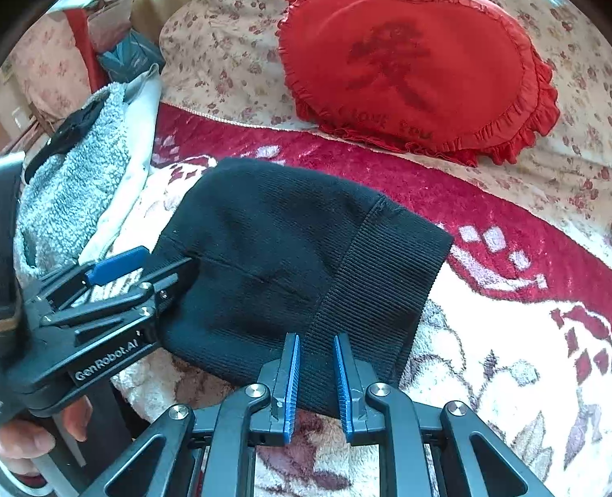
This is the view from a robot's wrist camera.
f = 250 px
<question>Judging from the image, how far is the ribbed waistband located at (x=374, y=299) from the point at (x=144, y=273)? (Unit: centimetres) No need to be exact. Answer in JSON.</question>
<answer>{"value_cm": 16}</answer>
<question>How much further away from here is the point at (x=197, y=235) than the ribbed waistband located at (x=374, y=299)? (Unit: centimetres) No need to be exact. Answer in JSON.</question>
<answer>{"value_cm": 4}</answer>
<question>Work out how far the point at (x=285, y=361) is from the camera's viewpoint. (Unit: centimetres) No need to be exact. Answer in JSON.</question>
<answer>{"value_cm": 9}</answer>
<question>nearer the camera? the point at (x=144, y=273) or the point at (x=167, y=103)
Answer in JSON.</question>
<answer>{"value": "point at (x=144, y=273)"}</answer>
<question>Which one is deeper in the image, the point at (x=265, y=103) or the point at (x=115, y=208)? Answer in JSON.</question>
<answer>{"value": "point at (x=265, y=103)"}</answer>
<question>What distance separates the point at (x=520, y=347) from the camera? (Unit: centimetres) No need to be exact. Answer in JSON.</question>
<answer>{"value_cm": 12}</answer>
